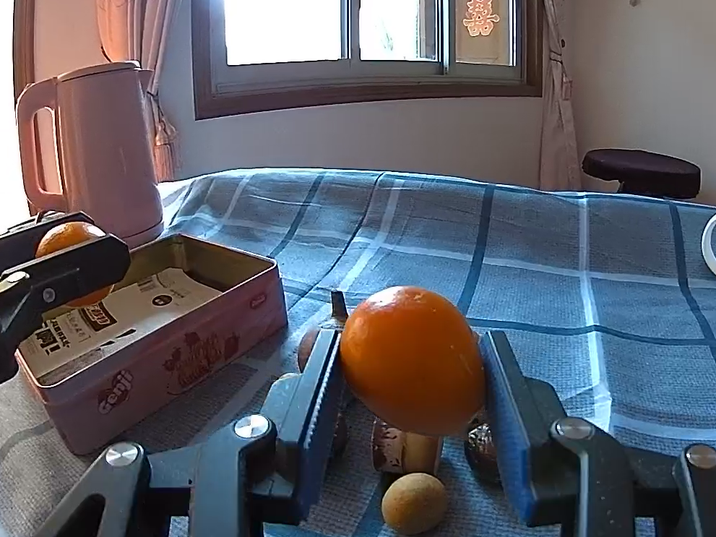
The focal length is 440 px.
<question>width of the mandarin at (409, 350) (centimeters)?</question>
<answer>3.4 centimeters.</answer>
